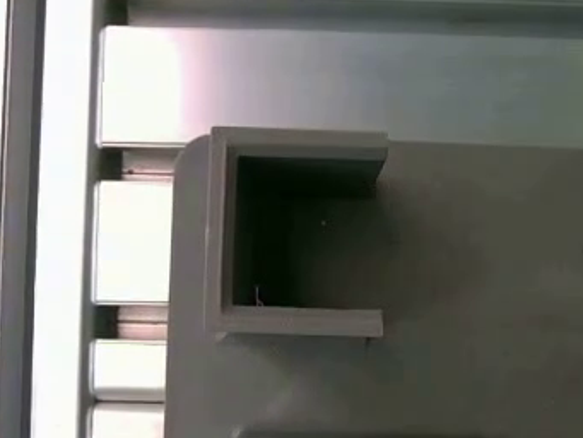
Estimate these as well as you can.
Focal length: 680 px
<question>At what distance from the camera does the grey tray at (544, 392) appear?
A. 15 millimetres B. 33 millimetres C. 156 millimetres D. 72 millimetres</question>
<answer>C</answer>
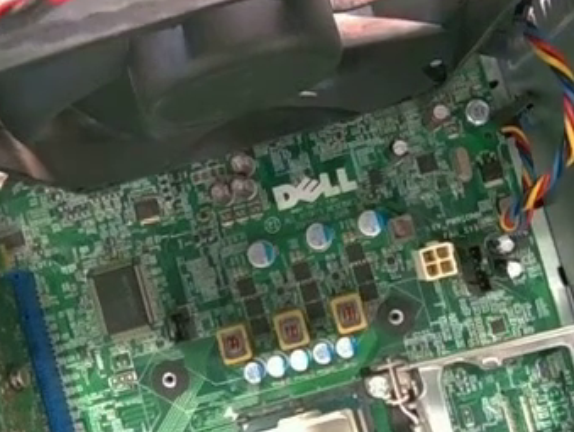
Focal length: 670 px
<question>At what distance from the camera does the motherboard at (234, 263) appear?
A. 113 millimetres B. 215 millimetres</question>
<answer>B</answer>
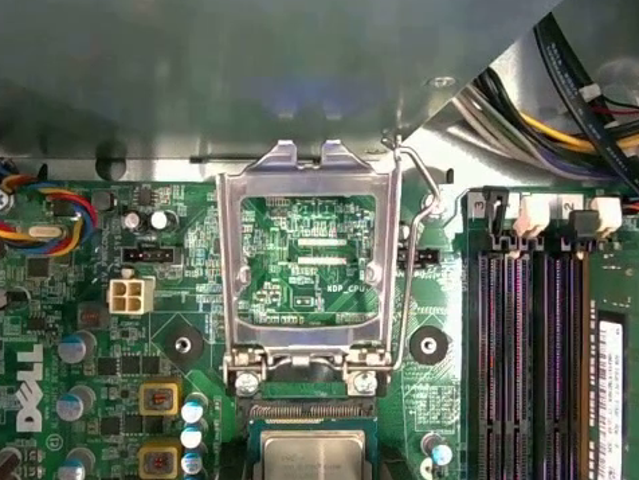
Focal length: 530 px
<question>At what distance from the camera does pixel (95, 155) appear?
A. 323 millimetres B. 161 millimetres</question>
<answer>B</answer>
